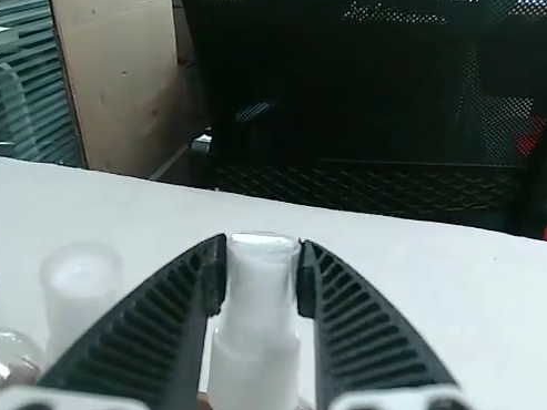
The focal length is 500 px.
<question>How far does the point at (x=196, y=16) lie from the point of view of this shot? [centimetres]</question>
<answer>About 55.8 centimetres</answer>
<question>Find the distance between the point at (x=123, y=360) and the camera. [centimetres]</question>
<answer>About 9.1 centimetres</answer>
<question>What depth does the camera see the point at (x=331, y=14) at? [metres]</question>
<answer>About 0.513 metres</answer>
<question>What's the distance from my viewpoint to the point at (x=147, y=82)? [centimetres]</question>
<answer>About 128.2 centimetres</answer>
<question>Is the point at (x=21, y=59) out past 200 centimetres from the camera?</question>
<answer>No</answer>
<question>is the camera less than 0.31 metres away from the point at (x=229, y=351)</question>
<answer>Yes</answer>
